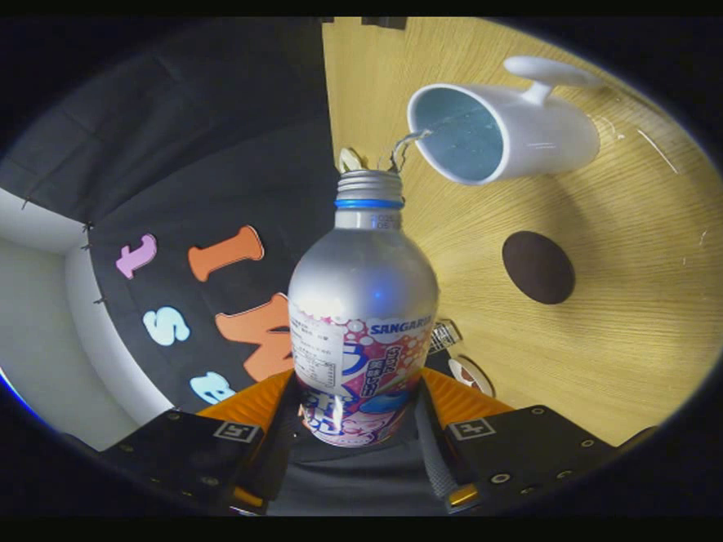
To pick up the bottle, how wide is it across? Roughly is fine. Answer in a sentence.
To fit around the bottle, the fingers should spread 6 centimeters.

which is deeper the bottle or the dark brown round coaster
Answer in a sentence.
Out of the bottle and the dark brown round coaster, the one further from the camera is the dark brown round coaster.

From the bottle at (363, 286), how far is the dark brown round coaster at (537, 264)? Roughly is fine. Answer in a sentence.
The vector from the bottle at (363, 286) to the dark brown round coaster at (537, 264) has a length of 18 centimeters.

